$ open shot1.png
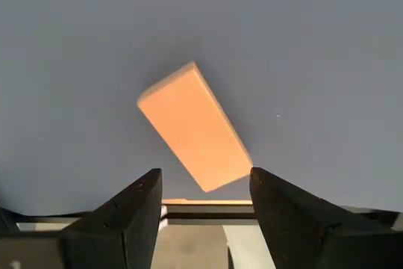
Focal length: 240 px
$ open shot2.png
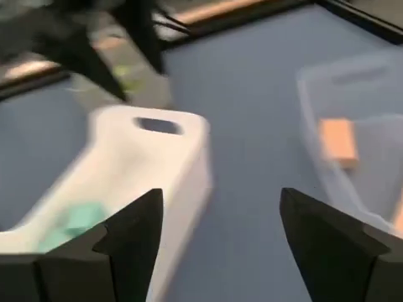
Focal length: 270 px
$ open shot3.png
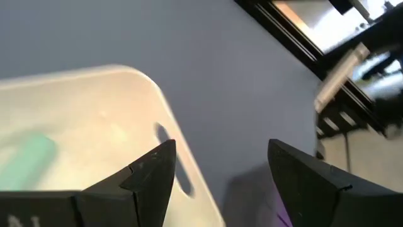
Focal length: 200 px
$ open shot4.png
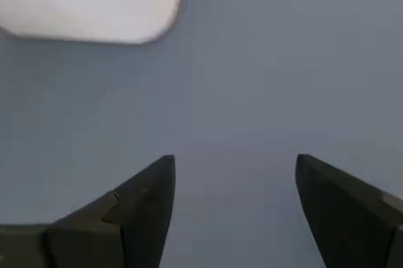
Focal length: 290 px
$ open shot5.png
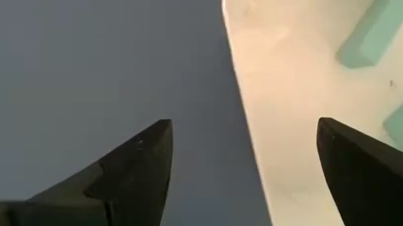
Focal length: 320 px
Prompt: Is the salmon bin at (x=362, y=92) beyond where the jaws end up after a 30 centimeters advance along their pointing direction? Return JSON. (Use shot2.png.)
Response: {"result": false}

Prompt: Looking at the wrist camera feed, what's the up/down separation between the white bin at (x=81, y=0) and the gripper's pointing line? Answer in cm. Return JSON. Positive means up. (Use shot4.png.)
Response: {"up_cm": 6.0}

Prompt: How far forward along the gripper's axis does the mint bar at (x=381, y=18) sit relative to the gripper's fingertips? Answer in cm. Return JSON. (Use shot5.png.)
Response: {"result_cm": 9.0}

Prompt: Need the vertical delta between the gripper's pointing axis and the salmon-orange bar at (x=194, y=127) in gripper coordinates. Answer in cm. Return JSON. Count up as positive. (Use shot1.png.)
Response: {"up_cm": 1.8}

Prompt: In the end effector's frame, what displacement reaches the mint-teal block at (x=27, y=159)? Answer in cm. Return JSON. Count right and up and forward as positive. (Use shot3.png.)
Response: {"right_cm": -12.2, "up_cm": -1.5, "forward_cm": 1.4}

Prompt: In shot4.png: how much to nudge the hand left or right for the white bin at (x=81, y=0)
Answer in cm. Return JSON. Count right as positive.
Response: {"right_cm": -6.7}

